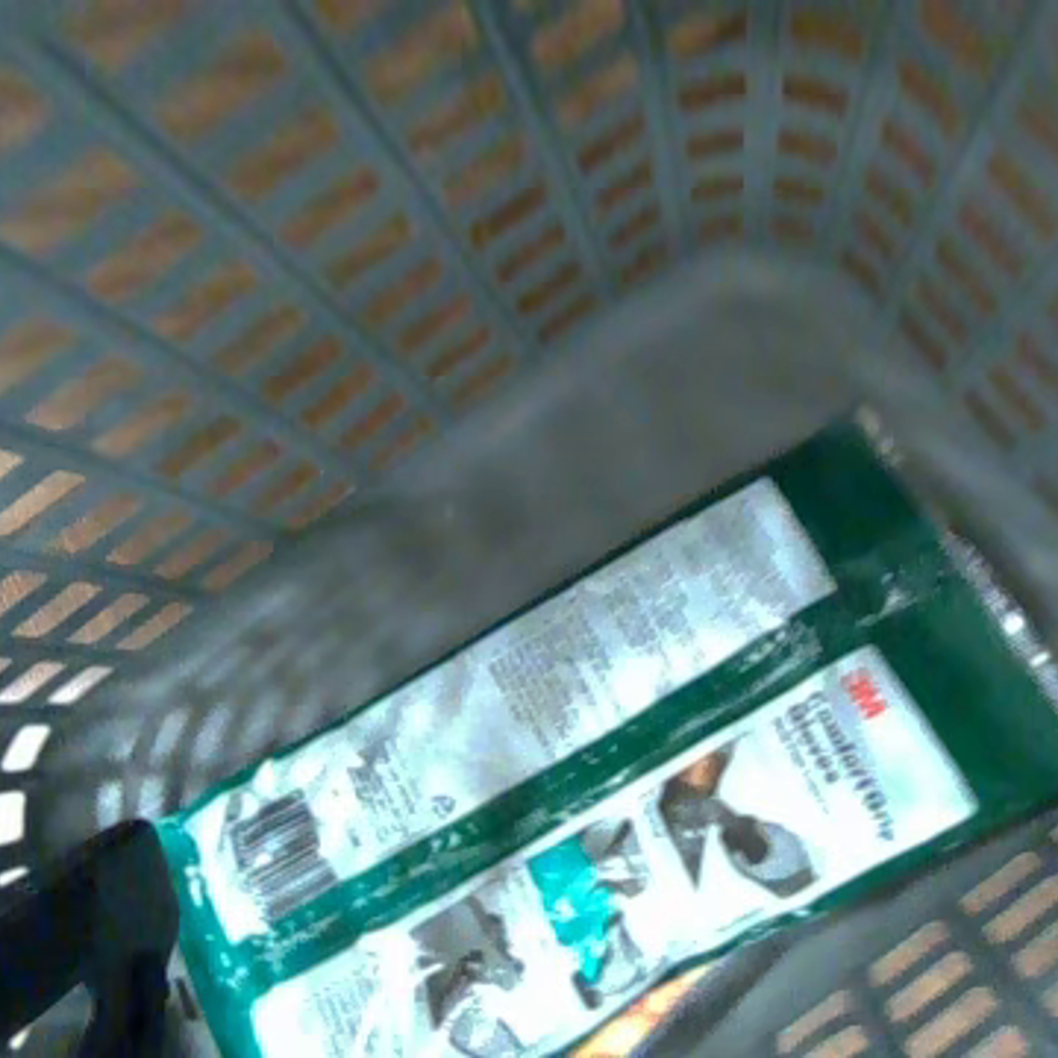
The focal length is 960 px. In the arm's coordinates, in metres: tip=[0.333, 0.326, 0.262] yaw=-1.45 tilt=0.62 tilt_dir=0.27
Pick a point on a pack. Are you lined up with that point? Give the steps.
Pack: at (589, 747)
Going straight down, the gripper lands at: (720, 738)
Error right in the image: about -0.045 m
Error up in the image: about -0.004 m
Image right, in the arm's axes = (cos(yaw), sin(yaw)) = (cos(-1.45), sin(-1.45)) = (0.121, -0.993)
Image up, in the arm's axes = (-sin(yaw), cos(yaw)) = (0.993, 0.121)
Move = error right * image right + error up * image up = -0.045 * (0.121, -0.993) + (-0.004) * (0.993, 0.121) = (-0.009, 0.044) m
Target = tip + move = (0.333, 0.326) + (-0.009, 0.044) = (0.324, 0.370) m
Distance to move = sqrt((-0.009)^2 + 0.044^2) = 0.045 m
Lined up (within 0.02 m)? 0.045 >= 0.02, so no
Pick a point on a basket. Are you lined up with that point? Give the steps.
Basket: at (589, 204)
Going straight down, the gripper lands at: (720, 738)
Error right in the image: about -0.035 m
Error up in the image: about 0.156 m
Image right, in the arm's axes = (cos(yaw), sin(yaw)) = (cos(-1.45), sin(-1.45)) = (0.121, -0.993)
Image up, in the arm's axes = (-sin(yaw), cos(yaw)) = (0.993, 0.121)
Move = error right * image right + error up * image up = -0.035 * (0.121, -0.993) + 0.156 * (0.993, 0.121) = (0.151, 0.054) m
Target = tip + move = (0.333, 0.326) + (0.151, 0.054) = (0.484, 0.380) m
Distance to move = sqrt(0.151^2 + 0.054^2) = 0.160 m
Lined up (within 0.02 m)? 0.160 >= 0.02, so no
